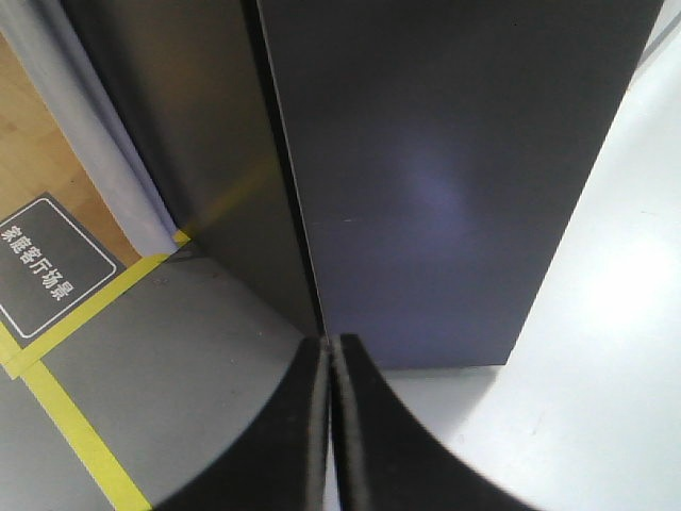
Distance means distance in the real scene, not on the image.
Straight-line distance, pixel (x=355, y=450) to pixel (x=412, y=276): 779 mm.
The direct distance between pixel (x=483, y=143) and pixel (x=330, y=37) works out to 217 mm.
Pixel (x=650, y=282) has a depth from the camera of 1197 mm.
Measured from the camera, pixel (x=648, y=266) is 1218 mm away.
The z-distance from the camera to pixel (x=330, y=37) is 508 mm.
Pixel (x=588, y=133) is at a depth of 581 mm.
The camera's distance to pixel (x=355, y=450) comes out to 73 mm.
